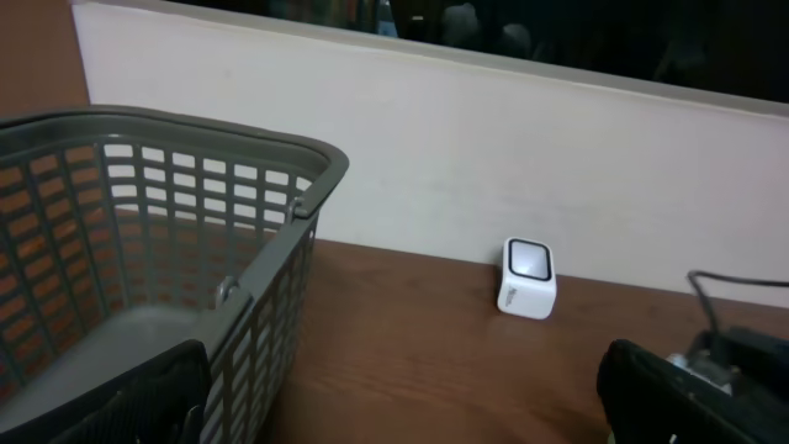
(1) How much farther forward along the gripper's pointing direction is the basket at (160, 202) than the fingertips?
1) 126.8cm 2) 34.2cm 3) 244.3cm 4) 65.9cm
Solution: 2
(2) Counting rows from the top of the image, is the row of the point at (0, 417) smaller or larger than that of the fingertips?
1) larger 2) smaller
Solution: 1
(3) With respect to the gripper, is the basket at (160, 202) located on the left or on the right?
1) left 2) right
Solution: 1
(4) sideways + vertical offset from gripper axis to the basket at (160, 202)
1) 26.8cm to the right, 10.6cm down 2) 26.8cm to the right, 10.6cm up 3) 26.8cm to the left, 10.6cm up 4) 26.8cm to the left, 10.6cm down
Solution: 4
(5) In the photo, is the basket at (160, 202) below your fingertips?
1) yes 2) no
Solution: 2
